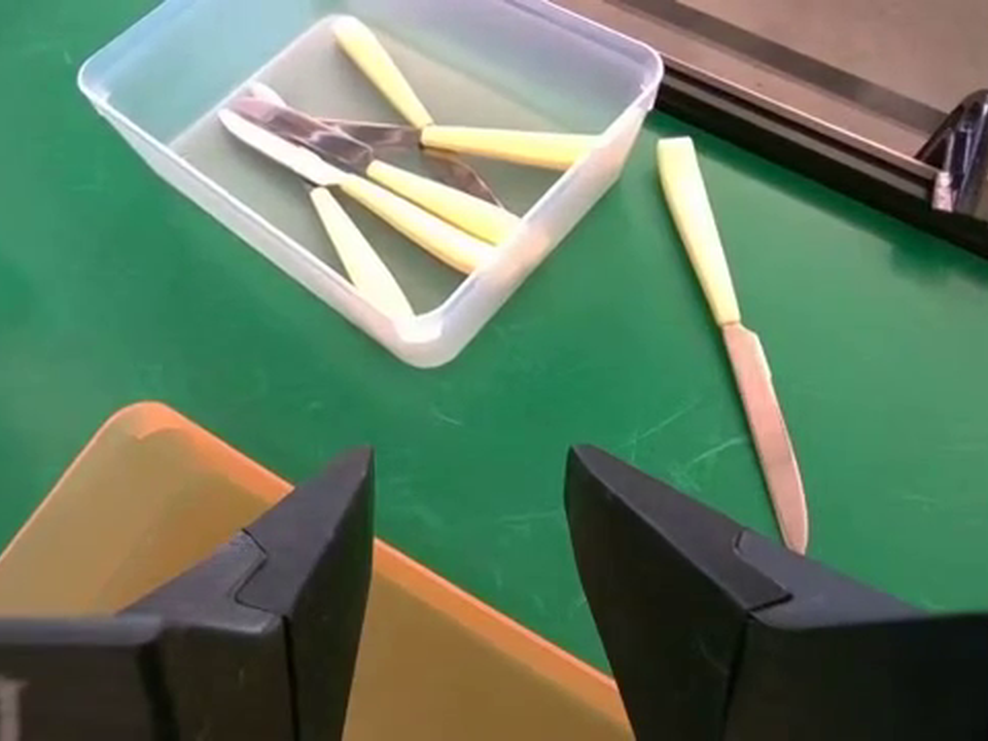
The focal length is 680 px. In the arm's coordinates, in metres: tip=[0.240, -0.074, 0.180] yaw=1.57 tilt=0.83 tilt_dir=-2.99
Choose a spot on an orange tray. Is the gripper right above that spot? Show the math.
Orange tray: at (464, 678)
Going straight down, the gripper lands at: (521, 616)
Gap right in the picture ≈ -0.024 m
Gap up in the picture ≈ -0.024 m
Picture right, in the arm's axes = (cos(yaw), sin(yaw)) = (cos(1.57), sin(1.57)) = (0.001, 1.000)
Picture up, in the arm's axes = (-sin(yaw), cos(yaw)) = (-1.000, 0.001)
Move = gap right × picture right + gap up × picture up = -0.024 × (0.001, 1.000) + (-0.024) × (-1.000, 0.001) = (0.024, -0.024) m
Goal = tip + move = (0.240, -0.074) + (0.024, -0.024) = (0.264, -0.098) m
Distance to move = √(0.024² + (-0.024)²) = 0.034 m
Lined up (within 0.02 m)? 0.034 ≥ 0.02, so no
